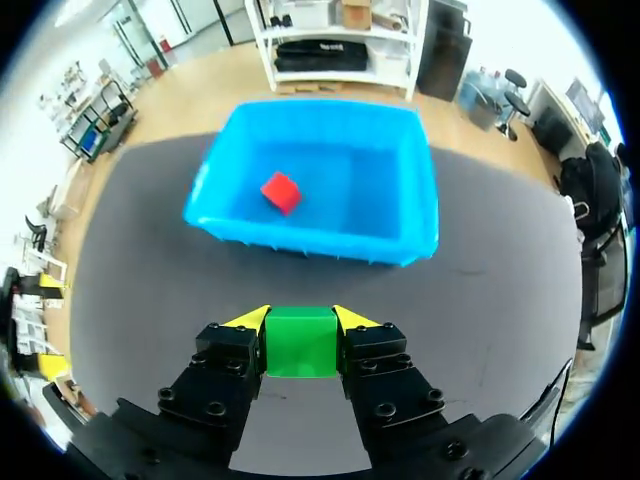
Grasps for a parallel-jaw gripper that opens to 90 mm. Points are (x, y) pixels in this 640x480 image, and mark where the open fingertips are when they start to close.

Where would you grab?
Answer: [[264, 220], [304, 181]]

